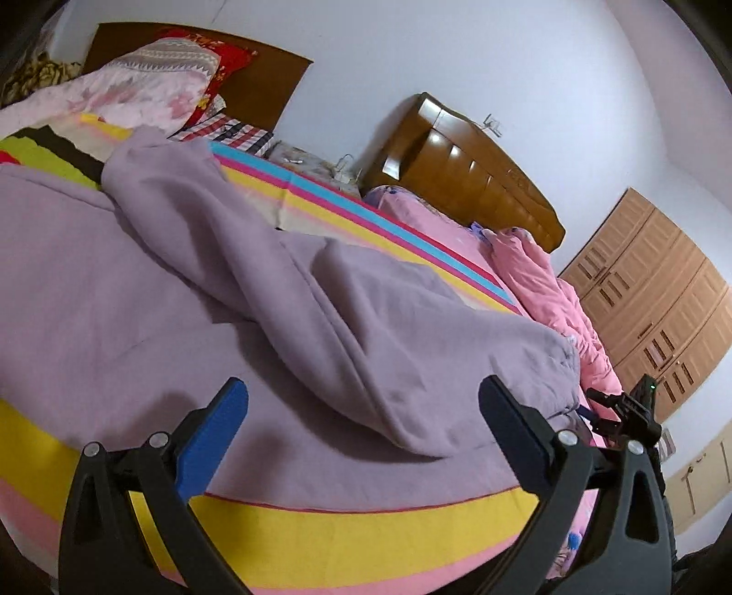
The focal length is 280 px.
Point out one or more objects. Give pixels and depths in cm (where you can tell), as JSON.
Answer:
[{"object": "glossy wooden headboard", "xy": [462, 170], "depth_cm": 146.3}, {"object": "white wall", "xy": [458, 60]}, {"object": "lilac pants", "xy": [320, 311]}]

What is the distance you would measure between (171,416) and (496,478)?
241mm

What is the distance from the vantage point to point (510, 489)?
18.5cm

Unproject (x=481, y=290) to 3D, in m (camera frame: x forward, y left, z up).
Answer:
(0.562, -0.247, 0.022)

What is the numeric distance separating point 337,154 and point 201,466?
163.2cm

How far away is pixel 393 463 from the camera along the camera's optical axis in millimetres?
160

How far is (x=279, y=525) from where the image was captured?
0.098 metres

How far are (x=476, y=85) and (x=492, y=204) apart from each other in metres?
0.789

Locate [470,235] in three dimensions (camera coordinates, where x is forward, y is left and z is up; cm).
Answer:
(153.3, -61.1, 38.4)

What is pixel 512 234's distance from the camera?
1.382 meters

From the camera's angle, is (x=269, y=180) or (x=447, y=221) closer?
(x=269, y=180)

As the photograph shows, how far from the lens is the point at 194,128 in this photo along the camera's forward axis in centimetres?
80.4

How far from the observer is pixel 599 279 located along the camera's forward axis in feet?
6.779

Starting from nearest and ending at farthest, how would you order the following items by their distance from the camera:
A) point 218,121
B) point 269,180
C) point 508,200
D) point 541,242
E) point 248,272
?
1. point 248,272
2. point 269,180
3. point 218,121
4. point 508,200
5. point 541,242

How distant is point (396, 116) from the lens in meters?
1.325

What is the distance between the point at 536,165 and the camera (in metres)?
1.627

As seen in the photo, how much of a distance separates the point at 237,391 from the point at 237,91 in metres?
1.562

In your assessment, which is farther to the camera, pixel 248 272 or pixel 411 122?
pixel 411 122
